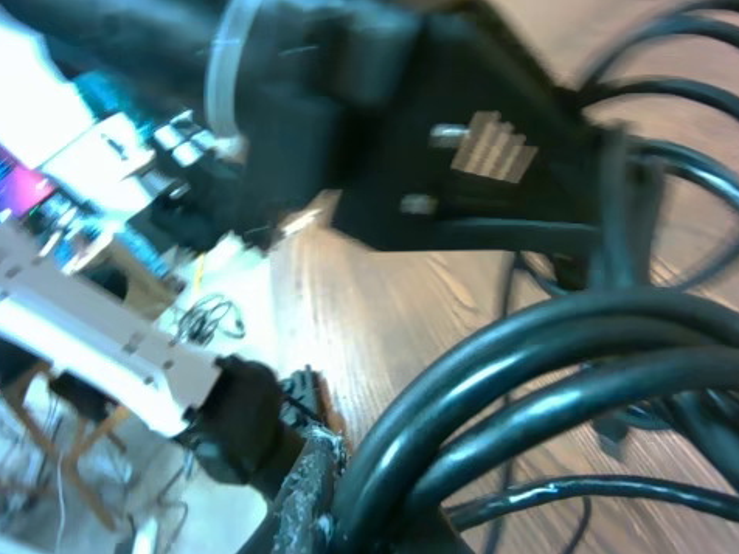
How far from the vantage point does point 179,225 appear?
12.230 feet

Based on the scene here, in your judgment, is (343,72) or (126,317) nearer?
(343,72)

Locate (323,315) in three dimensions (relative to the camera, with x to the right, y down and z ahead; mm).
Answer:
(-64, 54, 703)

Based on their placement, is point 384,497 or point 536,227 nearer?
point 384,497

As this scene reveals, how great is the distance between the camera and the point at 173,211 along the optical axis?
144.63 inches

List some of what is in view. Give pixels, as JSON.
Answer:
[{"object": "cables", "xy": [579, 370]}]

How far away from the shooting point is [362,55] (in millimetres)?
97

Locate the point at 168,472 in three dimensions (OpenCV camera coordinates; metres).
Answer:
(-0.833, 0.811, 2.086)

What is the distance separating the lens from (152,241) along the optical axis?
3825mm

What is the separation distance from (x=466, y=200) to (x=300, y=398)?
0.464 m

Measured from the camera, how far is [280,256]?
91.7cm

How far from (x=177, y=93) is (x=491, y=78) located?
8.3 cm

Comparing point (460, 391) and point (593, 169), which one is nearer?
point (460, 391)

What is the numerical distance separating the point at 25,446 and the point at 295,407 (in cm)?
294.1

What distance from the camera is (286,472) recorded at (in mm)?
427

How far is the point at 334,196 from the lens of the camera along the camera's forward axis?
0.448 ft

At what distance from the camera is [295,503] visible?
0.221 ft

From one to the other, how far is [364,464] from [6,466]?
3.327 metres
